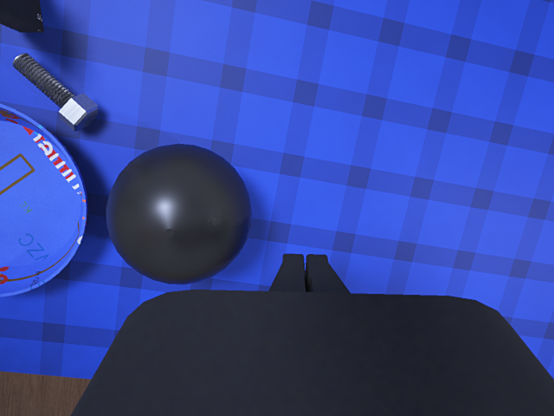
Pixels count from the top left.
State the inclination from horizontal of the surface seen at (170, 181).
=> About 37°
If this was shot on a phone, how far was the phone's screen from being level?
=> About 13°
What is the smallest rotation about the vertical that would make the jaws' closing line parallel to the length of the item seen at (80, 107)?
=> About 44°
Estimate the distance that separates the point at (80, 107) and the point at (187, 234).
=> About 0.091 metres
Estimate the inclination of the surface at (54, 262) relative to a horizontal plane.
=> About 63°
